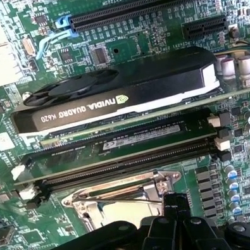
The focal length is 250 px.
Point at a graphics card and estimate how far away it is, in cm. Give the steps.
Position in the image: (118, 94)
Edges: (11, 119), (214, 65)
Size in the image = √((214 − 11)² + (119 − 65)²) = 210 px
True size ≈ 8.6 cm
Depth = focal length × true size / size in the image = 250 × 8.6 / 210 = 10.2 cm
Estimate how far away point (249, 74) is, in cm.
10.8
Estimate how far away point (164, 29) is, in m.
0.15
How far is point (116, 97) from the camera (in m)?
0.10
